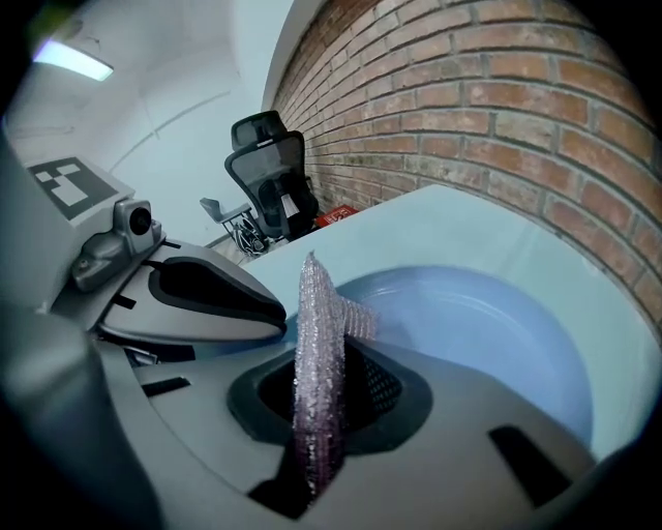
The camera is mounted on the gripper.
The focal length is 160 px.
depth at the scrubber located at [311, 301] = 9.0 centimetres
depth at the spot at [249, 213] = 115.6 centimetres
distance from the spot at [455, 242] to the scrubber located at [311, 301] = 20.4 centimetres
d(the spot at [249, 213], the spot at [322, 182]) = 63.2 centimetres
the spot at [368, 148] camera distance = 49.1 centimetres
